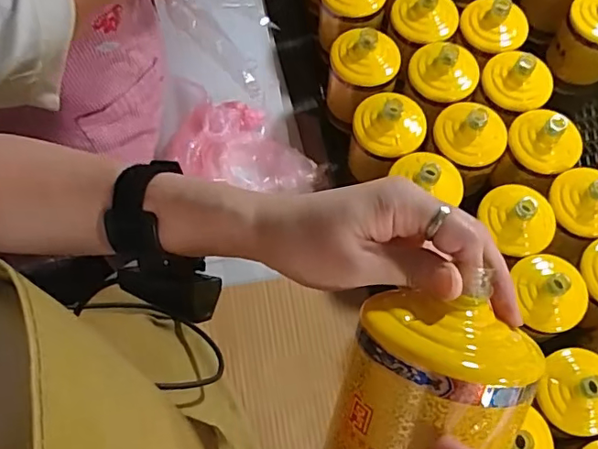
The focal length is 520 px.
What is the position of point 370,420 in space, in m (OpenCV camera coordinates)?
(0.036, 0.098, 0.250)

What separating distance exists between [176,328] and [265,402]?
0.23m

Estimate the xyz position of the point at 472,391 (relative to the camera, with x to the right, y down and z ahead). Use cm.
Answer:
(7.9, 7.6, 22.6)

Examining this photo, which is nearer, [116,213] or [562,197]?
[116,213]

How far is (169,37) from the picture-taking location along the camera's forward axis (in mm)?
894

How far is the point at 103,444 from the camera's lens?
0.649 ft

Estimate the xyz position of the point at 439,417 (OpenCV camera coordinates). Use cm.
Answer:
(6.5, 9.0, 23.1)

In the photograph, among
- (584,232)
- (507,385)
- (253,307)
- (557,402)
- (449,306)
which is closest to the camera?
(507,385)

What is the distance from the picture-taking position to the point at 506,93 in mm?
734

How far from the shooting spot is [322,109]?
887mm

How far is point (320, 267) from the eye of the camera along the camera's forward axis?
0.27 m

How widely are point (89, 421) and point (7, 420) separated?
0.03 metres

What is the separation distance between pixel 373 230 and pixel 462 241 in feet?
0.15

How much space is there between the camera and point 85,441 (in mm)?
189

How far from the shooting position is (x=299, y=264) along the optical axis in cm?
27.4

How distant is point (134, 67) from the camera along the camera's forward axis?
0.71 m

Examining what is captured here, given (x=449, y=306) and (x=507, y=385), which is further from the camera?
(x=449, y=306)

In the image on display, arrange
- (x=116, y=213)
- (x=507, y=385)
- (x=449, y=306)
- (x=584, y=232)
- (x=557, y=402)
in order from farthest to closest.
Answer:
(x=584, y=232)
(x=557, y=402)
(x=116, y=213)
(x=449, y=306)
(x=507, y=385)

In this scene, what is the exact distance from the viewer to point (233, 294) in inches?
29.59

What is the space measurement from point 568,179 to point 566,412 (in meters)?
0.30

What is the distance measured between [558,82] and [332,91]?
370 mm

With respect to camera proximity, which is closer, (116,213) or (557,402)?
(116,213)

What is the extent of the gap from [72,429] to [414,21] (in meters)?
0.74
